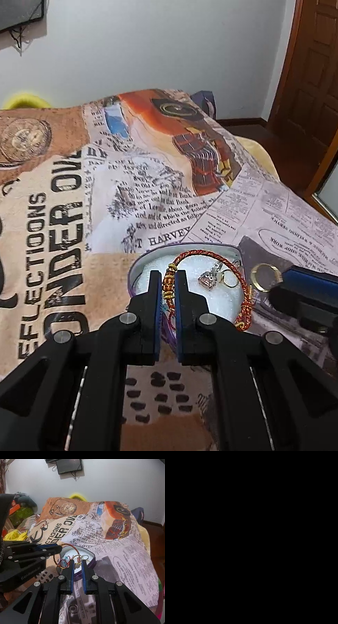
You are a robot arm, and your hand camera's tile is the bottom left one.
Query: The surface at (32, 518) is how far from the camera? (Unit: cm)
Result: 89.8 centimeters
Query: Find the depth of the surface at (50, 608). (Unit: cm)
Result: 3.8 centimeters
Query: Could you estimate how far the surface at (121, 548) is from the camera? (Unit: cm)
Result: 23.1 centimeters
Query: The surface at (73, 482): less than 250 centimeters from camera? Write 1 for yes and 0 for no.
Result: 1
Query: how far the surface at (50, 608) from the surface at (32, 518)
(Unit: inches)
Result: 45.3 inches
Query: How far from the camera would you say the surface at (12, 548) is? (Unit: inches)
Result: 3.6 inches
